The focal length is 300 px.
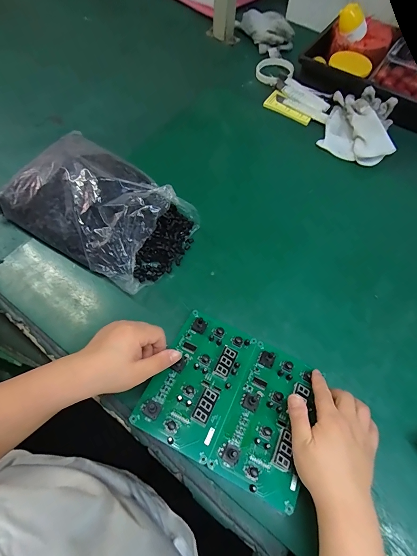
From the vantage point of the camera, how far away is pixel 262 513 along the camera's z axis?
1.116 ft

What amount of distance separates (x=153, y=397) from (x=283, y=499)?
0.582ft

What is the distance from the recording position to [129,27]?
94.8 centimetres

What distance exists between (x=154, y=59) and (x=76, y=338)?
0.847m

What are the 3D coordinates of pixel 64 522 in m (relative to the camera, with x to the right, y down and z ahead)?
(-0.102, 0.173, 0.212)

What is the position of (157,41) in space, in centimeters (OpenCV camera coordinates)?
(-14.7, -68.1, 86.2)

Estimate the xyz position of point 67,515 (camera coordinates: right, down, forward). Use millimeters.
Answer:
(-104, 174, 220)

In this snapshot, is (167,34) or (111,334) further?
(167,34)

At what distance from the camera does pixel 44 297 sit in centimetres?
44.4

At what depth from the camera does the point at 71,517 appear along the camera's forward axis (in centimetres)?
22.2

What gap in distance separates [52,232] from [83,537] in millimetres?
385

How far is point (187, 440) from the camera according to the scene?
34.1cm

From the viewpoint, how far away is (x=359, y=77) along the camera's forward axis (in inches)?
26.01

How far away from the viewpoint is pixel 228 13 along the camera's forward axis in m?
0.744

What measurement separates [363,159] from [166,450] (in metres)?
0.597

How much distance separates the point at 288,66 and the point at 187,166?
1.151 feet

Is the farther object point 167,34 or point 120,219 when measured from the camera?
point 167,34

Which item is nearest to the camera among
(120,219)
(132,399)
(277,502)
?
(277,502)

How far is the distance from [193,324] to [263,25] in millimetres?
814

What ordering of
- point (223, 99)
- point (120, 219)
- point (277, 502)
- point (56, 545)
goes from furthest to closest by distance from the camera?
point (223, 99), point (120, 219), point (277, 502), point (56, 545)

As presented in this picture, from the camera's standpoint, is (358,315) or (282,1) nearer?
(358,315)

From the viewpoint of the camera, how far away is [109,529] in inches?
9.48

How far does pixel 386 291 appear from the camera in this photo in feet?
1.533
